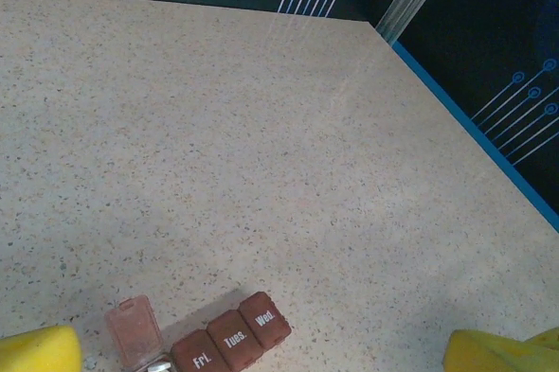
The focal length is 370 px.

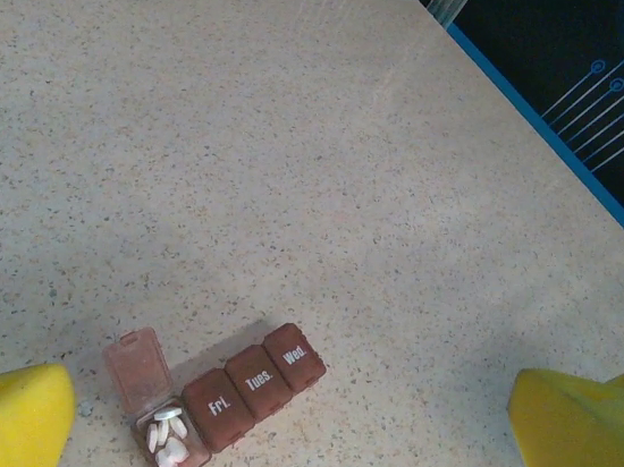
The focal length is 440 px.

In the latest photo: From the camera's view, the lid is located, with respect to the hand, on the left.
